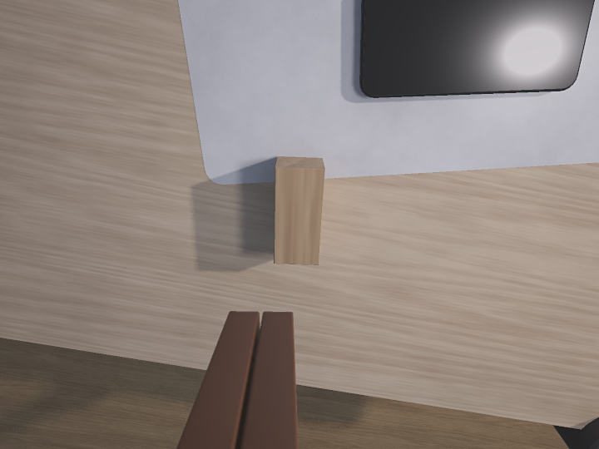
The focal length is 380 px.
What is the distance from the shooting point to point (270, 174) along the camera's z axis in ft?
1.008

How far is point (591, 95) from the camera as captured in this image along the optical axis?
0.284 meters

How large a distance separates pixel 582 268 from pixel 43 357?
4.763ft

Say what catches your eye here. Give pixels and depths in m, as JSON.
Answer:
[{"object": "phone", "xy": [471, 46], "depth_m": 0.264}, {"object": "block", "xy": [298, 209], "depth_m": 0.280}]

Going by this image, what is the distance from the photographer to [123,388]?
1.289 m

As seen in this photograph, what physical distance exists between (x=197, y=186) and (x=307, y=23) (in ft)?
0.481

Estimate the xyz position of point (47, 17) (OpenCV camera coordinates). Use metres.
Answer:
(-0.174, -0.143, 0.265)

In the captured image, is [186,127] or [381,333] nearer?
[186,127]

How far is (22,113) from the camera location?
0.950 feet

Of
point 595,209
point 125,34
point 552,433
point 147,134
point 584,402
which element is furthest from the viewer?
point 552,433

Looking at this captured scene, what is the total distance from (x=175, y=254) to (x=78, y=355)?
3.779 feet

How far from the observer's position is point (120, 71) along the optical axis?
0.913ft

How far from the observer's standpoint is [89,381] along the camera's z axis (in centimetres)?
127.6

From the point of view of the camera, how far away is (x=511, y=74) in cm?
27.1

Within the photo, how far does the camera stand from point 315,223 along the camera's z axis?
28.4cm

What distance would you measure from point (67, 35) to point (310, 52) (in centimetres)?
17.0

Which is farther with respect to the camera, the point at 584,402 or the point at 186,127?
the point at 584,402

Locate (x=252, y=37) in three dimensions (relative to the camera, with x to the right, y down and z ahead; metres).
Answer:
(-0.033, -0.131, 0.269)
